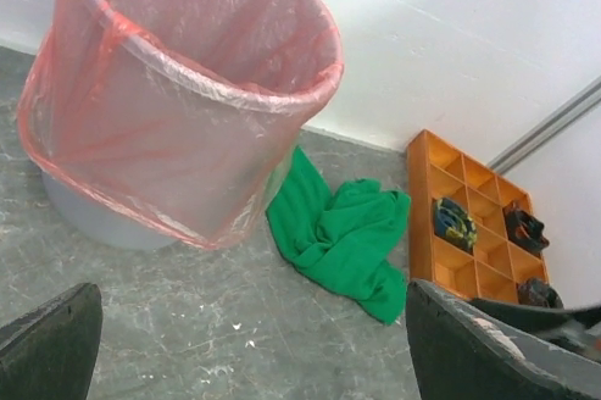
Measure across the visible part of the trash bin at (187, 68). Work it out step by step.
Physical size ≈ 22.3 cm
Opposite edges: (40, 48), (309, 118)
Size in pixels = √((309 - 40)² + (118 - 48)²) = 278 px
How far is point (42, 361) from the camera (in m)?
0.106
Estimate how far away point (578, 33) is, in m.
0.810
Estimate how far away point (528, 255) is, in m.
0.891
